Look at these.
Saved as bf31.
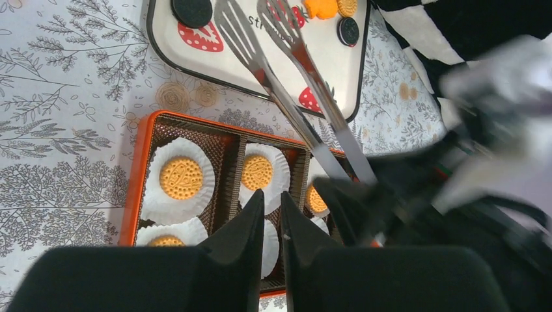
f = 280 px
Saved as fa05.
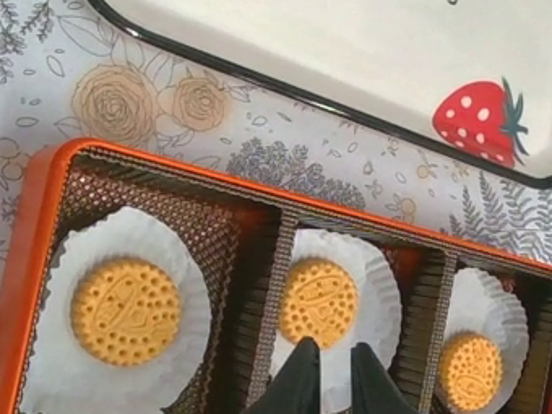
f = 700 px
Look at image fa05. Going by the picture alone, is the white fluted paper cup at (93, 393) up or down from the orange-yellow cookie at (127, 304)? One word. down
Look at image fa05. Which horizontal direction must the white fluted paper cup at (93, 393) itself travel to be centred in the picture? right
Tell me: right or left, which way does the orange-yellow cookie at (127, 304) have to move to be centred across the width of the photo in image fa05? right
